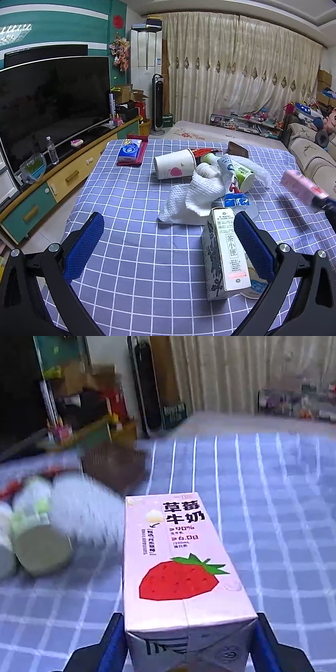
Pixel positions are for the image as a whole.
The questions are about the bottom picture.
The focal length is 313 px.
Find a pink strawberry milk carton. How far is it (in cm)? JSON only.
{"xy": [183, 583], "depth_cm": 11.2}
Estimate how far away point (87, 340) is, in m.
1.98
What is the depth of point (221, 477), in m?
0.34
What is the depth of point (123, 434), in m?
2.20
